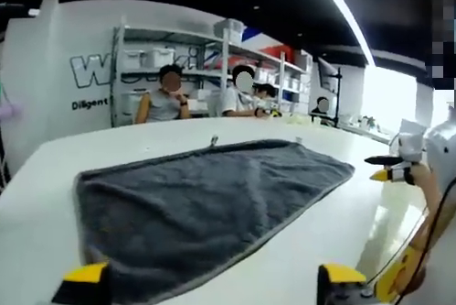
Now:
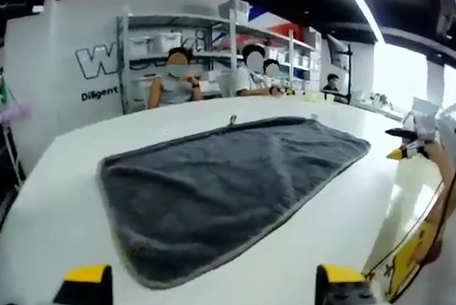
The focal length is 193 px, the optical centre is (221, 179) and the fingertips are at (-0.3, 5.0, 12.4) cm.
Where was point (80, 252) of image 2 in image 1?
[49, 265]
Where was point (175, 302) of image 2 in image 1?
out of view
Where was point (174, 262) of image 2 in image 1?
[137, 285]
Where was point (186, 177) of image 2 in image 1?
[159, 198]
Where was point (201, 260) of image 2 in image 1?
[162, 287]
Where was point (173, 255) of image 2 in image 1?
[135, 279]
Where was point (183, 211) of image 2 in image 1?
[151, 233]
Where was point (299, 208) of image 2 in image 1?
[272, 236]
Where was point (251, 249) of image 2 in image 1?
[216, 278]
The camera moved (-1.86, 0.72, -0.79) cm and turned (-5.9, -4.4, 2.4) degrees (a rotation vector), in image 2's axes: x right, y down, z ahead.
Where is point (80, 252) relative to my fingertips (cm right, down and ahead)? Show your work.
Match in image 1: (49, 265)
Lens distortion: too large to triangulate
Estimated depth ≈ 17.3 cm
Right of the camera ≈ -16.9 cm
Down from the camera ≈ 8.6 cm
Offset = (right, down, depth) - fingertips = (-16.9, 8.6, 17.3) - (-0.3, 5.0, 12.4) = (-16.6, 3.6, 4.9) cm
Between the fingers? no
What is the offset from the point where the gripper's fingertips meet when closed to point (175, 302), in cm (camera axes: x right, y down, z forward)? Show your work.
Match in image 1: out of view, so can't triangulate
Estimated depth ≈ 13.8 cm
Right of the camera ≈ -3.9 cm
Down from the camera ≈ 10.5 cm
Offset = (right, down, depth) - fingertips = (-3.9, 10.5, 13.8) - (-0.3, 5.0, 12.4) = (-3.6, 5.5, 1.4) cm
Between the fingers? no
